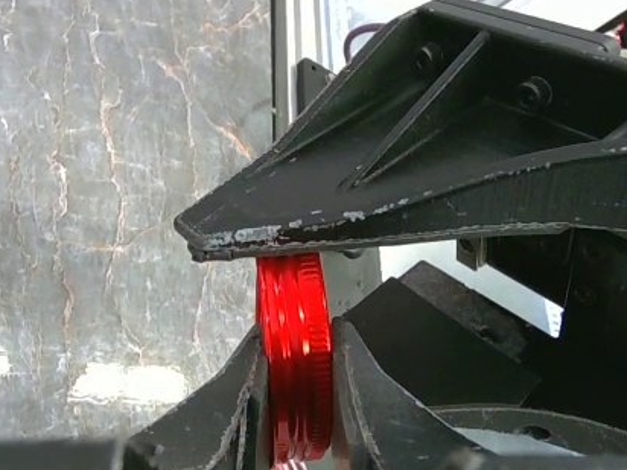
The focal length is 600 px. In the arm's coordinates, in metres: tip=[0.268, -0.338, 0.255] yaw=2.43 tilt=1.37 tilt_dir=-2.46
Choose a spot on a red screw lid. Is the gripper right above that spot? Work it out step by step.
Red screw lid: at (291, 292)
Spot straight below the gripper: (12, 438)
Offset right in the image ≈ -0.019 m (measured parallel to the ground, though from here the point appears right of the landing spot)
Offset up in the image ≈ 0.001 m
Image right, in the arm's axes = (cos(yaw), sin(yaw)) = (cos(2.43), sin(2.43)) = (-0.757, 0.653)
Image up, in the arm's axes = (-sin(yaw), cos(yaw)) = (-0.653, -0.757)
Move = offset right * image right + offset up * image up = -0.019 * (-0.757, 0.653) + 0.001 * (-0.653, -0.757) = (0.014, -0.013) m
Target = tip + move = (0.268, -0.338) + (0.014, -0.013) = (0.282, -0.351) m
Distance to move = sqrt(0.014^2 + (-0.013)^2) = 0.019 m
Lined up (within 0.02 m)? 0.019 < 0.02, so yes
